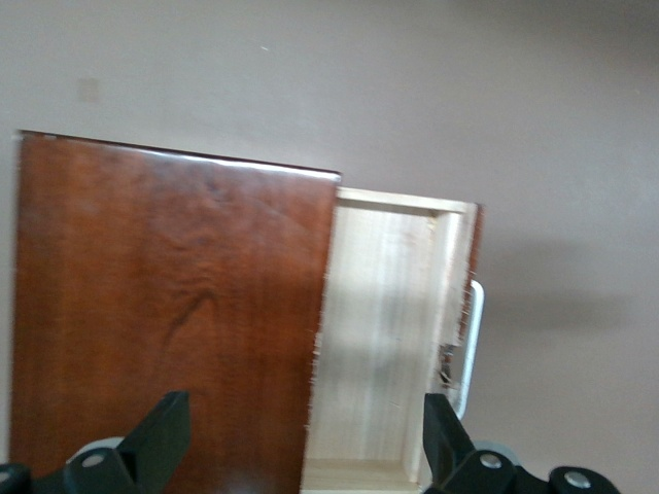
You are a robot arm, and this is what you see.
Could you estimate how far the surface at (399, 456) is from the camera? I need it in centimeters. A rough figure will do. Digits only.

47

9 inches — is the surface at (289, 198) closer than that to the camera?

no

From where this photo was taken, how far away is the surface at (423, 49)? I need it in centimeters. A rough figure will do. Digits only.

53

